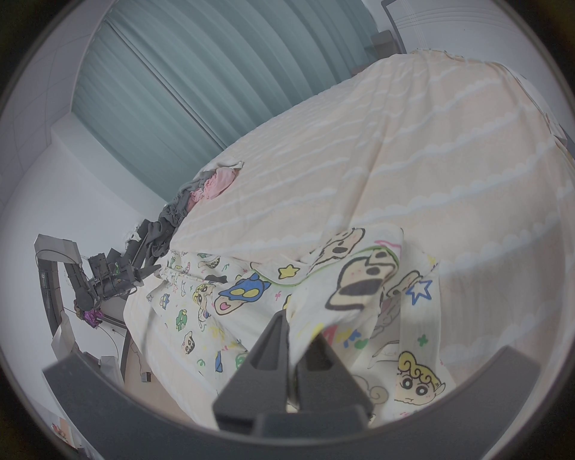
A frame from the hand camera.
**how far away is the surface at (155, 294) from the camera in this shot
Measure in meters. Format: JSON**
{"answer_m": 0.338}

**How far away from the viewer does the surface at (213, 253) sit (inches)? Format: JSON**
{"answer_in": 12.8}

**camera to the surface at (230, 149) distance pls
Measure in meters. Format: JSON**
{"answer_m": 1.038}

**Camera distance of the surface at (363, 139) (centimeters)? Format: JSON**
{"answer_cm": 24.3}

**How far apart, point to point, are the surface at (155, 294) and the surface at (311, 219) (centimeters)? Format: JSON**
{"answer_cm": 46.8}

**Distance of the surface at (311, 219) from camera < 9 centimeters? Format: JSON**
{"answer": false}

